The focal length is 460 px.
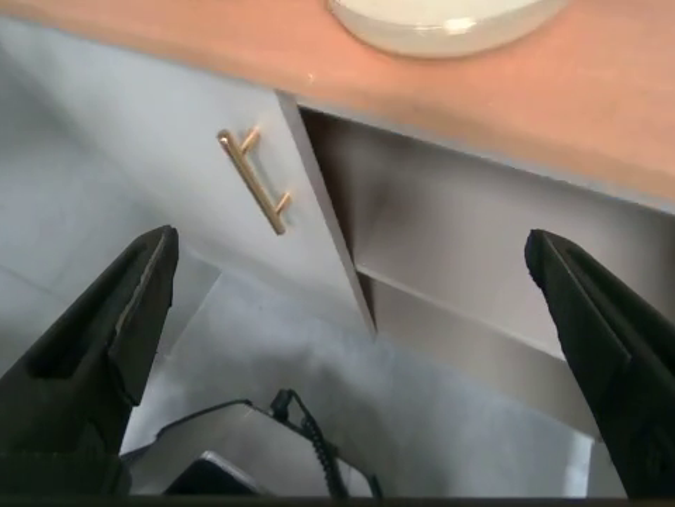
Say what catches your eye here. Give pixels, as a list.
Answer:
- dish (443, 17)

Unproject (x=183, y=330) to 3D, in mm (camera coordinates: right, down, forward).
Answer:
(-358, 179, 1055)

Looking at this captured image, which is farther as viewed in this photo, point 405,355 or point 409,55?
point 405,355

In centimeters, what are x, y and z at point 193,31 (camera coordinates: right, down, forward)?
(-9.8, -15.0, 30.7)

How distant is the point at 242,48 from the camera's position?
0.286m

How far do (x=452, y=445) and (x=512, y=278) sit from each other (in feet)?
1.483

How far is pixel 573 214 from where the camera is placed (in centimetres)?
55.6

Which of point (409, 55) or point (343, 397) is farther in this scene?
point (343, 397)

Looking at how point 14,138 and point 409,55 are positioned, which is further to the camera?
point 14,138

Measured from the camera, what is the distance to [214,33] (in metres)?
0.300

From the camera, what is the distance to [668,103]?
0.665 ft

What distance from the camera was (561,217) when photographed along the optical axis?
1.831 feet

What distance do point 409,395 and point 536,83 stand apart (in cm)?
77.6

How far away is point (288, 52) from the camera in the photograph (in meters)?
0.273

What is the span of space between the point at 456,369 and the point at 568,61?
2.485 feet

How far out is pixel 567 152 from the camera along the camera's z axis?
20.8 cm

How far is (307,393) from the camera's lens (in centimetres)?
95.2

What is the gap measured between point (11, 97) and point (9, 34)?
0.510 feet
